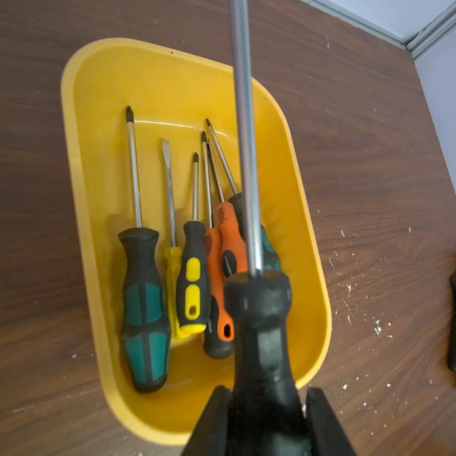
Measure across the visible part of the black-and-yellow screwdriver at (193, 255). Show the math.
True size ≈ 16.0 cm
Edge pixels: (193, 154), (193, 333)
Size in pixels = 333 - 154 = 179 px
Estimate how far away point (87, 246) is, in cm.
14.1
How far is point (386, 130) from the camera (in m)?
0.48
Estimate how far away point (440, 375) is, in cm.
40.3
